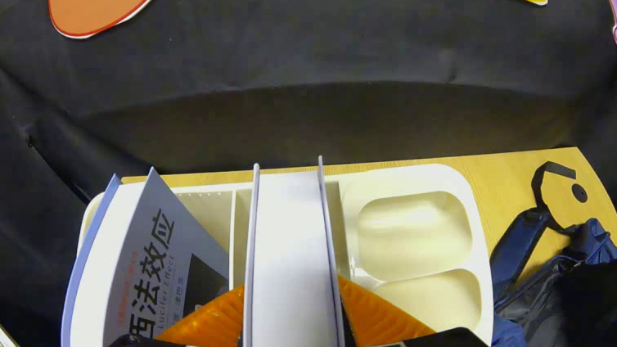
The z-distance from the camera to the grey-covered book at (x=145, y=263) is 11cm.
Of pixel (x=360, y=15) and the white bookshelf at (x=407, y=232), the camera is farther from pixel (x=360, y=15).
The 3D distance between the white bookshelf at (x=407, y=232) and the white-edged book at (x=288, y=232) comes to 9cm.
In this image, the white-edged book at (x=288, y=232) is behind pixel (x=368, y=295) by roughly 2cm.
